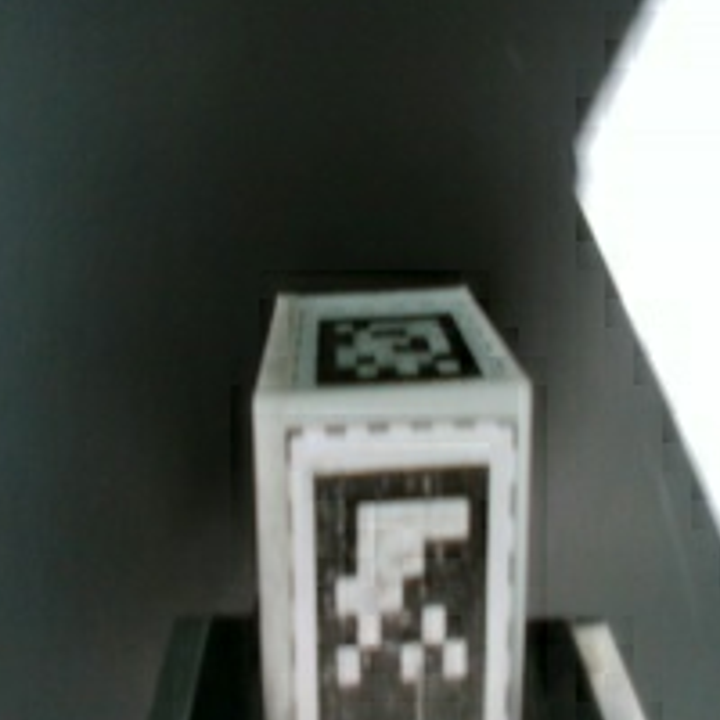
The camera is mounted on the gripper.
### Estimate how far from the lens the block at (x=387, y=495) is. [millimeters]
59 mm

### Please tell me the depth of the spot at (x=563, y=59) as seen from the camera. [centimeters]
9.4 cm

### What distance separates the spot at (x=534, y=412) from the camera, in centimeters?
10.2 cm

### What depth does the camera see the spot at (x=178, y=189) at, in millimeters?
86 mm

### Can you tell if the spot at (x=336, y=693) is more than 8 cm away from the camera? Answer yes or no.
No

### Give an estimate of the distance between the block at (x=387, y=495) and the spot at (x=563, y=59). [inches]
2.3 in

